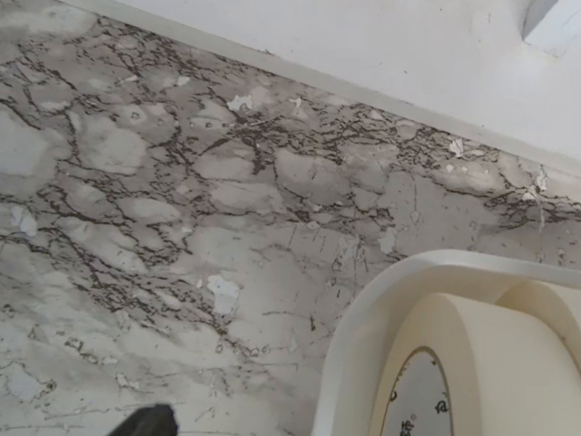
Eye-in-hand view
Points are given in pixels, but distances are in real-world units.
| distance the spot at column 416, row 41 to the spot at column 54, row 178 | 188 millimetres |
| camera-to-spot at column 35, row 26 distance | 263 millimetres |
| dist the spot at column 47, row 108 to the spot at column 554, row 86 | 265 millimetres |
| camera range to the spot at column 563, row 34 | 251 millimetres |
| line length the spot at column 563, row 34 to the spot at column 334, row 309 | 189 millimetres |
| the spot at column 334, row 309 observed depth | 247 millimetres |
